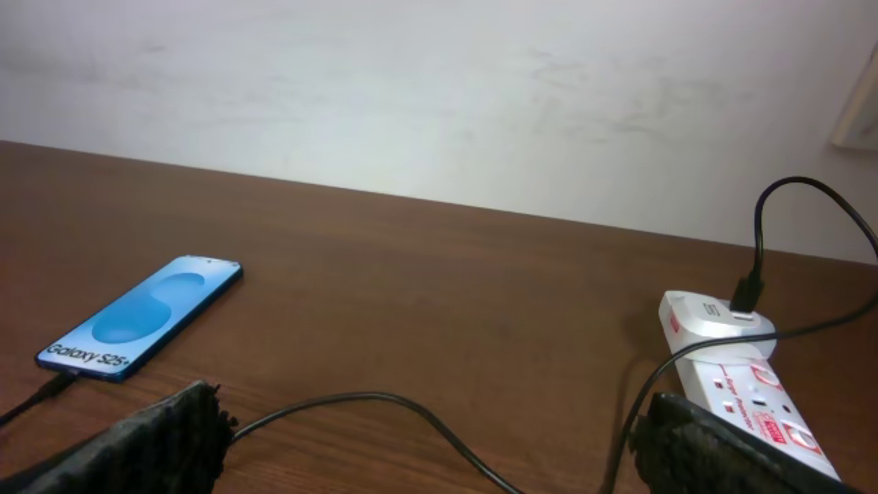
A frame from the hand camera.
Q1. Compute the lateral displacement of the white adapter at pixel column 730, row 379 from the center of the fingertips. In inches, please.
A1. right: 8.4 inches

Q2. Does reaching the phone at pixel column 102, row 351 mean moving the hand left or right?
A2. left

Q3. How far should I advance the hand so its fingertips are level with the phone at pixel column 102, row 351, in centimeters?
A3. 19.0 centimeters

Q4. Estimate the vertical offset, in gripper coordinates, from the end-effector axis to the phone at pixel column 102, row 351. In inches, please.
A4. down: 5.3 inches

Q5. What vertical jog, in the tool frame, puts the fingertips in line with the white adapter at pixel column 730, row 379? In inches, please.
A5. down: 5.9 inches

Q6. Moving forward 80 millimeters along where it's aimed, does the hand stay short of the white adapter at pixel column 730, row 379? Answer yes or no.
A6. yes

